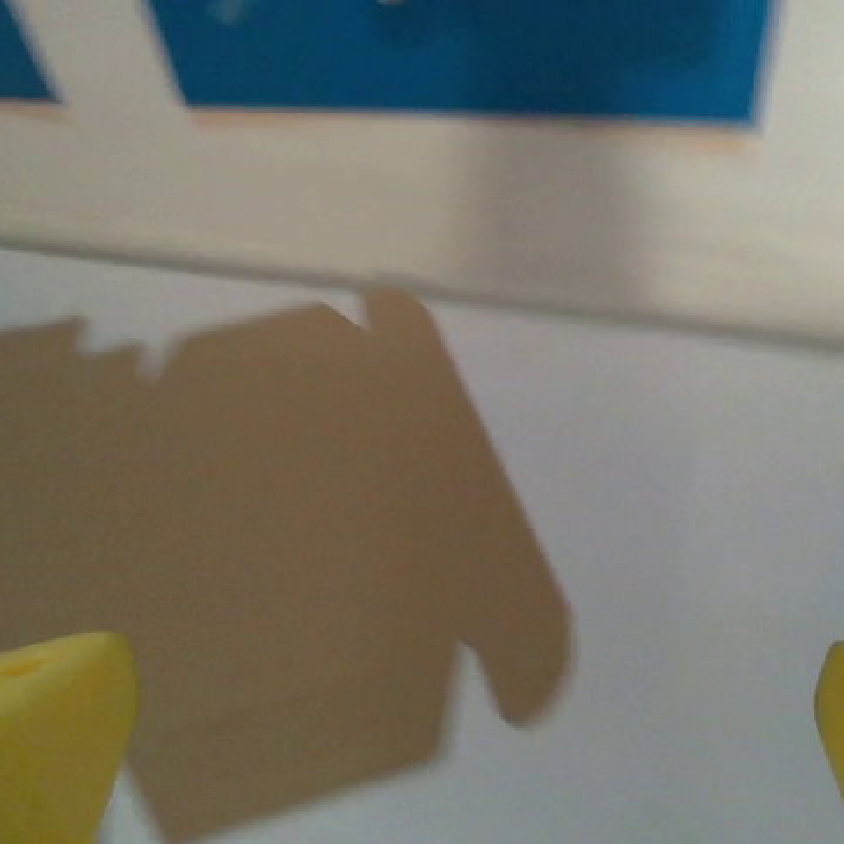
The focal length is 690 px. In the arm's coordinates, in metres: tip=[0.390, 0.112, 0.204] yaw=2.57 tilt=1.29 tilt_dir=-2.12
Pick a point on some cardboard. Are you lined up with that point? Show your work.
Cardboard: at (287, 514)
Going straight down, the gripper lands: below the picture
Offset right in the picture ~ -0.122 m
Offset up in the picture ~ 0.200 m
Picture right, in the arm's axes = (cos(yaw), sin(yaw)) = (cos(2.57), sin(2.57)) = (-0.841, 0.541)
Picture up, in the arm's axes = (-sin(yaw), cos(yaw)) = (-0.541, -0.841)
Move = offset right * picture right + offset up * picture up = -0.122 * (-0.841, 0.541) + 0.200 * (-0.541, -0.841) = (-0.006, -0.234) m
Goal = tip + move = (0.390, 0.112) + (-0.006, -0.234) = (0.384, -0.122) m
Length of the move = sqrt((-0.006)**2 + (-0.234)**2) = 0.234 m
Lined up (within 0.02 m)? 0.234 >= 0.02, so no
